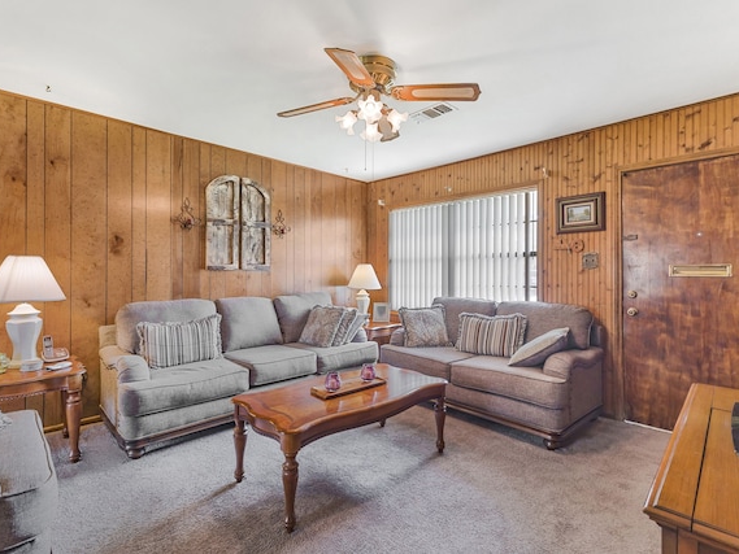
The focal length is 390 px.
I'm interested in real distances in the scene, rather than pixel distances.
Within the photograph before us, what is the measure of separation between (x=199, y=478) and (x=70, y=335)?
1748 mm

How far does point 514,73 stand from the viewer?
2599 mm

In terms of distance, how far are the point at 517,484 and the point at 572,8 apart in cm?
257

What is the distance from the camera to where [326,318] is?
3.98 meters

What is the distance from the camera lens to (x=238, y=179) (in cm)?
408

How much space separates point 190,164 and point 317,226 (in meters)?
1.65

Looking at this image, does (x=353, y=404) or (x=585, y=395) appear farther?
(x=585, y=395)

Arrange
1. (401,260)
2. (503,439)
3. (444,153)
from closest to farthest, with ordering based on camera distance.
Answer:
(503,439), (444,153), (401,260)

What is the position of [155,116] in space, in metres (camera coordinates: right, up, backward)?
(-1.79, 1.34, -3.22)

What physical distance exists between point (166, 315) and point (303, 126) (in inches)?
80.2

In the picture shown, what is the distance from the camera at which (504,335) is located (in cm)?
363

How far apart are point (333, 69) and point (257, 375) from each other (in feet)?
7.56

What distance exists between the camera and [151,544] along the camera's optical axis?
1763mm

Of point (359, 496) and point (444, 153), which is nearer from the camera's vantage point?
point (359, 496)

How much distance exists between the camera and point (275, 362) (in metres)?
3.27

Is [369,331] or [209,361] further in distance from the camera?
[369,331]

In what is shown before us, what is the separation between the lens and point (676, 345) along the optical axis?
3.19m

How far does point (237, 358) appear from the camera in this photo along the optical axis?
331 centimetres

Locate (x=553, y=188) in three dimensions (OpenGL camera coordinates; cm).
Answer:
(177, 85, -384)

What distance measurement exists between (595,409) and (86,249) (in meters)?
4.38

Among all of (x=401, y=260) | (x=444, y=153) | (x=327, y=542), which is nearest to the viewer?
(x=327, y=542)

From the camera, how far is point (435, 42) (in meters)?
2.23

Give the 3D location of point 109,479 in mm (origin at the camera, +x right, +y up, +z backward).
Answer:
(-1553, -1210, -2304)
